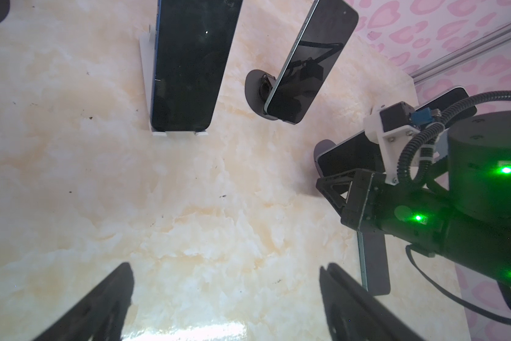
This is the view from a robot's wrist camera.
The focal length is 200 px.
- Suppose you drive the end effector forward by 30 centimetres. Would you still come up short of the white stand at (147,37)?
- No
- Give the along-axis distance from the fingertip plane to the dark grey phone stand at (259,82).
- Approx. 29.6 centimetres
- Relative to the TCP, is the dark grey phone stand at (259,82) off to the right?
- Yes
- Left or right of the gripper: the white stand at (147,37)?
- Left
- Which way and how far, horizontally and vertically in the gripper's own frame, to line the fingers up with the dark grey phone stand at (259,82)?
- Right 5.9 centimetres, then up 4.0 centimetres
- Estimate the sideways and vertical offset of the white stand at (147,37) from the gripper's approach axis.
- Left 9.6 centimetres, then up 9.8 centimetres
